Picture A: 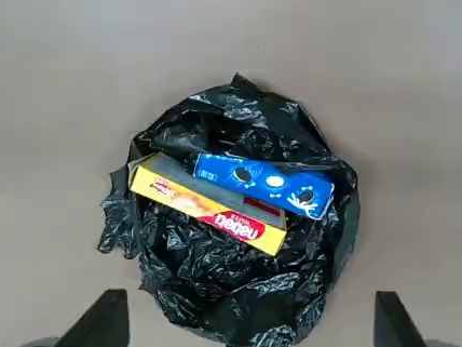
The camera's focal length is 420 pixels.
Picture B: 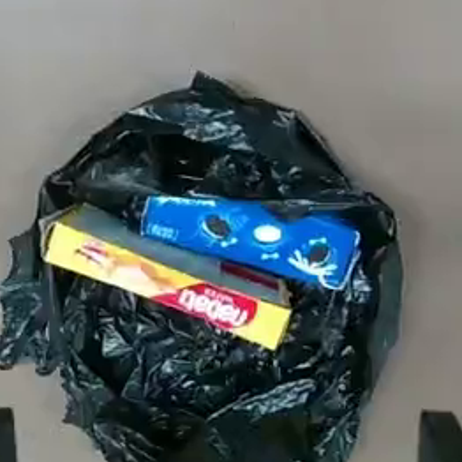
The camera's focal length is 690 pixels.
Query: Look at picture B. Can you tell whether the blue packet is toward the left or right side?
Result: Right
